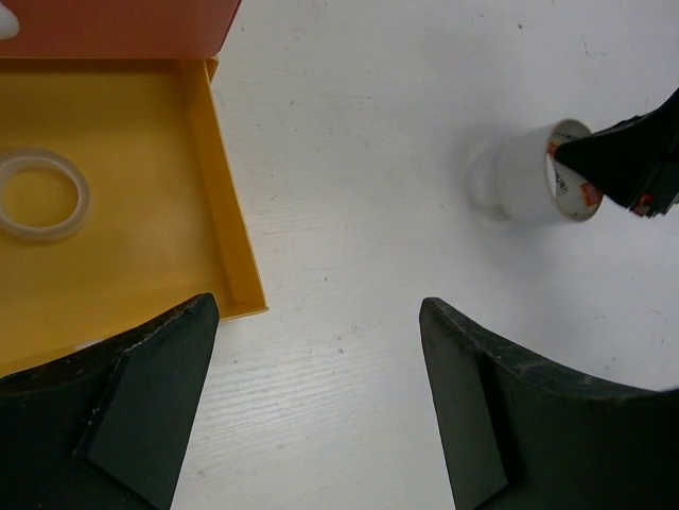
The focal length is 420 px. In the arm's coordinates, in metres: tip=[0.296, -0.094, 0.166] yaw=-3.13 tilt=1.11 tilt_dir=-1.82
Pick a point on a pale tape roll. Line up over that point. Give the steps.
Pale tape roll: pixel (19, 159)
Where the gripper would land: (248, 312)
Offset right in the image ~ -0.123 m
Offset up in the image ~ 0.086 m
Image right, in the arm's axes = (cos(yaw), sin(yaw)) = (cos(-3.13), sin(-3.13)) = (-1.000, -0.012)
Image up, in the arm's axes = (-sin(yaw), cos(yaw)) = (0.012, -1.000)
Move = offset right * image right + offset up * image up = -0.123 * (-1.000, -0.012) + 0.086 * (0.012, -1.000) = (0.124, -0.085) m
New position = tip + move = (0.296, -0.094) + (0.124, -0.085) = (0.420, -0.179) m
Length of the move = sqrt(0.124**2 + (-0.085)**2) = 0.150 m
Lined up before the move (within 0.02 m)? 0.150 >= 0.02, so no
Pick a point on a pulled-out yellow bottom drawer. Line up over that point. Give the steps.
Pulled-out yellow bottom drawer: pixel (161, 239)
Where the gripper would land: (248, 312)
Offset right in the image ~ -0.043 m
Offset up in the image ~ 0.048 m
Image right, in the arm's axes = (cos(yaw), sin(yaw)) = (cos(-3.13), sin(-3.13)) = (-1.000, -0.012)
Image up, in the arm's axes = (-sin(yaw), cos(yaw)) = (0.012, -1.000)
Move = offset right * image right + offset up * image up = -0.043 * (-1.000, -0.012) + 0.048 * (0.012, -1.000) = (0.044, -0.047) m
New position = tip + move = (0.296, -0.094) + (0.044, -0.047) = (0.340, -0.141) m
Length of the move = sqrt(0.044**2 + (-0.047)**2) = 0.064 m
Lined up before the move (within 0.02 m)? 0.064 >= 0.02, so no
